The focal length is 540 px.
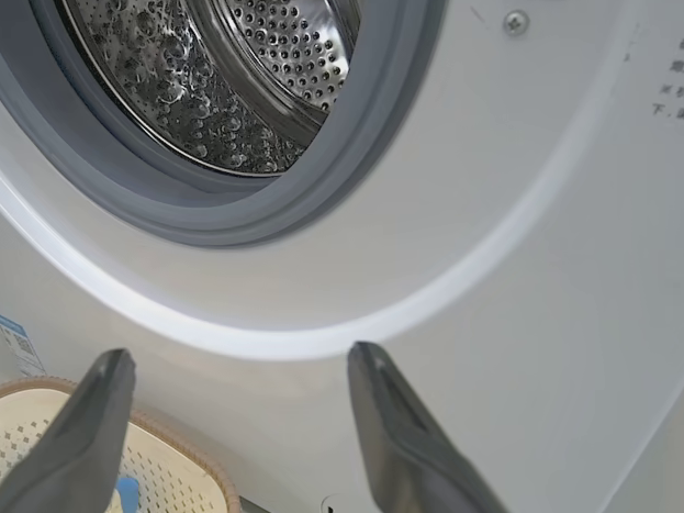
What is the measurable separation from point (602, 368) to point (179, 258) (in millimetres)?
255

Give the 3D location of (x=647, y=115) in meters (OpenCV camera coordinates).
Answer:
(0.095, -0.044, 0.192)

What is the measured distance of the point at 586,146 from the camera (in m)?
0.205

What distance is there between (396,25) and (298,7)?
0.377 metres

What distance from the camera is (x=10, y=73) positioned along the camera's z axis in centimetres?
33.1

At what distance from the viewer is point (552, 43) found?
205 millimetres

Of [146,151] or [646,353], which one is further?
[146,151]

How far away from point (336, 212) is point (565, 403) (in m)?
0.140

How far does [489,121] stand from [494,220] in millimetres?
42

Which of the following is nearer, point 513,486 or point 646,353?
point 646,353

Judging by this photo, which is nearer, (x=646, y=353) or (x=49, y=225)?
(x=646, y=353)

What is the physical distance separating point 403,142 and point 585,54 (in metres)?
0.075

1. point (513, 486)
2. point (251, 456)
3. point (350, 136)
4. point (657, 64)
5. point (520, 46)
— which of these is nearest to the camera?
point (657, 64)

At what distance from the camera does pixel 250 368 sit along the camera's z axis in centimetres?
35.9

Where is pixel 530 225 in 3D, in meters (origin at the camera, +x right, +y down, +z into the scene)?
(0.072, -0.011, 0.228)

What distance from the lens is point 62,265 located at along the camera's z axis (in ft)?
1.322

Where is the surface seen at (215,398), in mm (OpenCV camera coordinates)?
(-96, 109, 398)

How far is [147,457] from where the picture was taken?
43.1cm

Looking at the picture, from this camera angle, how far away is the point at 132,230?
371 mm

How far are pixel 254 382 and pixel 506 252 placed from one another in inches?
7.95

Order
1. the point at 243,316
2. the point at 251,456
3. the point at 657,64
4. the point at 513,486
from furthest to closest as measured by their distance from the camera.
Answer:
the point at 251,456 > the point at 243,316 > the point at 513,486 > the point at 657,64

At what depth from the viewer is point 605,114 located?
197mm

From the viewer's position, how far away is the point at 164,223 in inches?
13.69
